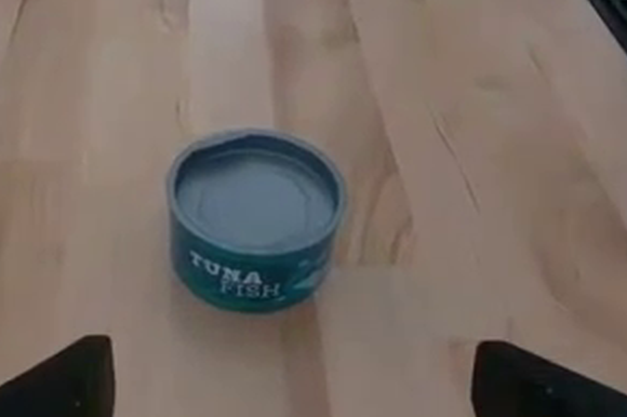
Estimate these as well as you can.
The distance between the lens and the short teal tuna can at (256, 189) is 26.1 centimeters.
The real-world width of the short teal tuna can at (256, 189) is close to 5.9 centimeters.
